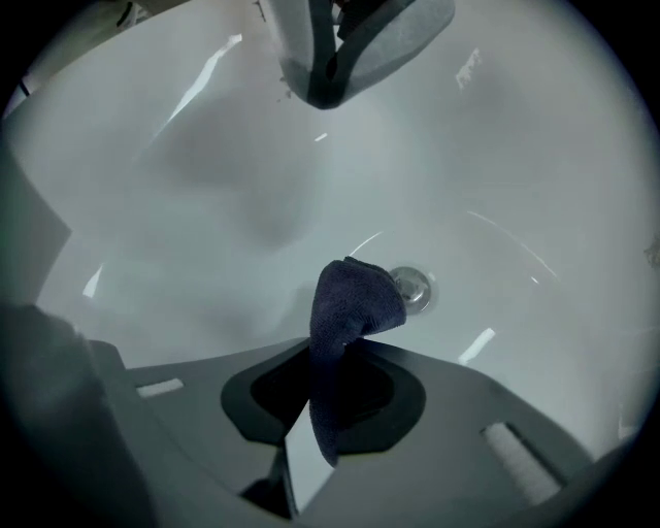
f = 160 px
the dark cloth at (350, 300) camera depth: 9.5 centimeters
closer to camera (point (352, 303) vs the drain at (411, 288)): point (352, 303)
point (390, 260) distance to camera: 21.6 centimeters
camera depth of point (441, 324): 17.9 centimeters
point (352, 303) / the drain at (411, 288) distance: 15.6 centimeters
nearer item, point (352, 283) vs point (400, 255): point (352, 283)
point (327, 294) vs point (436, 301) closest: point (327, 294)
